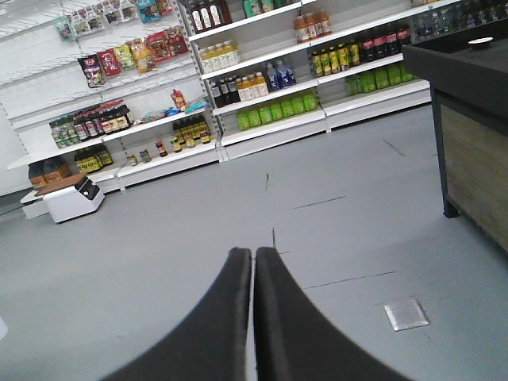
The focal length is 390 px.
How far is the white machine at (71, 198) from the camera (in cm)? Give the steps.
Actual span: about 32.2 cm
Edge pixels: (65, 179), (78, 215)
Apparent span = sqrt((78 - 65)^2 + (215 - 179)^2) = 38 px
Depth = focal length * actual span / apparent span = 390 * 32.2 / 38 = 330.5 cm
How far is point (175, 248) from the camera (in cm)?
217.0
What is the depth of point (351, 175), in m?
2.370
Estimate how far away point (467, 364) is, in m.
1.086
